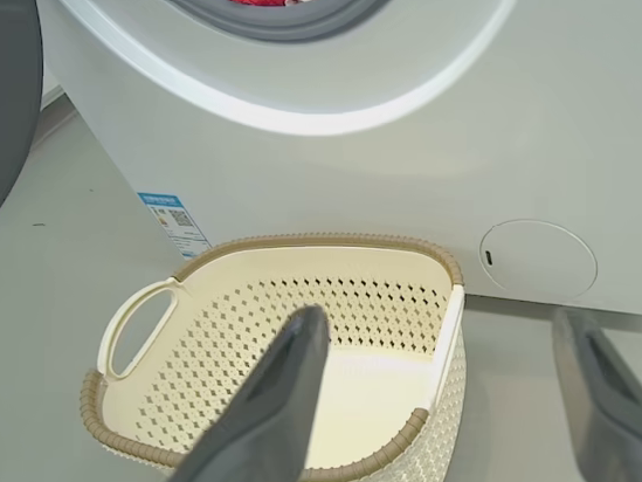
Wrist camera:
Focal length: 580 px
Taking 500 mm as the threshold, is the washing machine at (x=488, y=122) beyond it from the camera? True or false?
false

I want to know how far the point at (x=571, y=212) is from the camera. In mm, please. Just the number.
421

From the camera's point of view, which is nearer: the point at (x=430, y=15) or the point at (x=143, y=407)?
point at (x=430, y=15)

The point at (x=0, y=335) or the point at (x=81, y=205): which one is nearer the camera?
point at (x=0, y=335)

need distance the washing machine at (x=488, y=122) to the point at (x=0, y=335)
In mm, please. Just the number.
685

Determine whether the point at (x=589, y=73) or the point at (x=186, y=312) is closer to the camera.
point at (x=589, y=73)

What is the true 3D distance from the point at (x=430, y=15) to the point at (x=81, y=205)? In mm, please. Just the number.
769

